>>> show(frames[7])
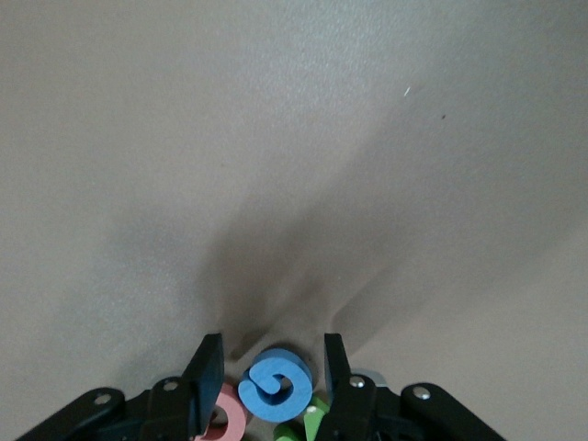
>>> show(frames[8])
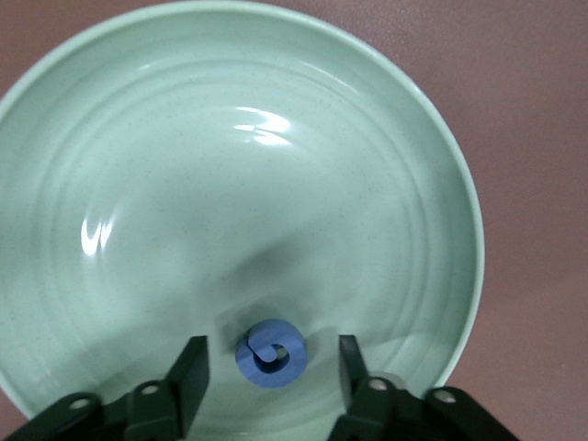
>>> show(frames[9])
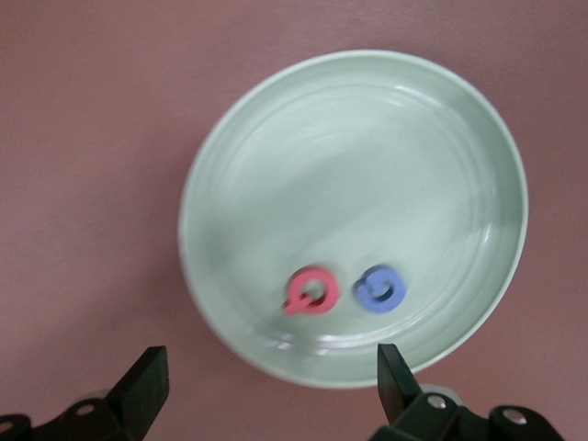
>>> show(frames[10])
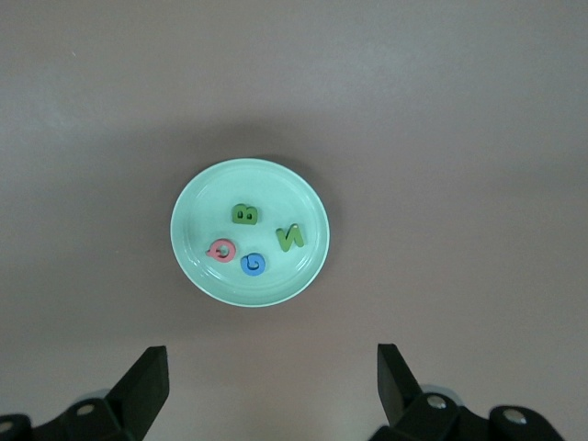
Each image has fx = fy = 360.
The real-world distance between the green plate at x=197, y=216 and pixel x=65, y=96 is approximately 20.9 cm.
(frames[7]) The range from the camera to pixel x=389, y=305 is 16.0 cm.
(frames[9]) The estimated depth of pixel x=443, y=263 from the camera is 23.2 cm.
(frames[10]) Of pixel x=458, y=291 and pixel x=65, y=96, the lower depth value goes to pixel x=65, y=96.
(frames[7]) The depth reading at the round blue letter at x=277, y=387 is 15.7 cm.
